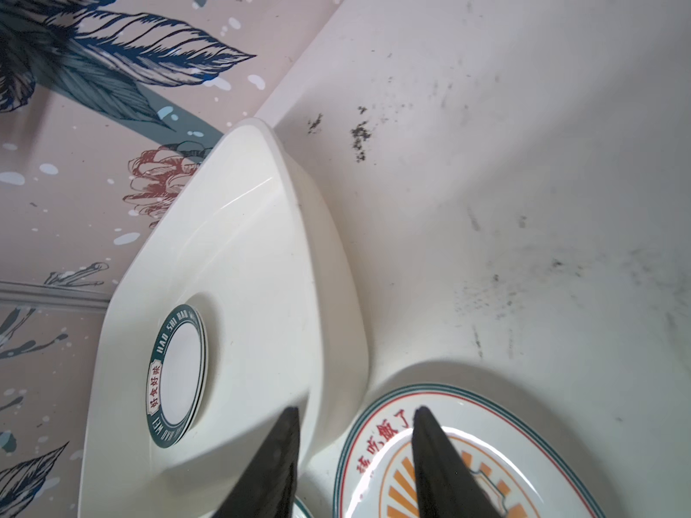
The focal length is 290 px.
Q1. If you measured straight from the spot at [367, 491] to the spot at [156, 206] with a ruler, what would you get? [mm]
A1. approx 647 millimeters

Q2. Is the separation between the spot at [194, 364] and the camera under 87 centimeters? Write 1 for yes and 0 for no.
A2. 1

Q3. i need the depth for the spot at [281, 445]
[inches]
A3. It's roughly 3.0 inches from the lens.

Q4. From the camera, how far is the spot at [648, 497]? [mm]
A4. About 136 millimeters from the camera.

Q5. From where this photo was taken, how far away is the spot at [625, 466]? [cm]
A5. The depth is 14.3 centimeters.

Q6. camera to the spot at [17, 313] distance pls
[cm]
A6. I'd estimate 72.0 centimeters.

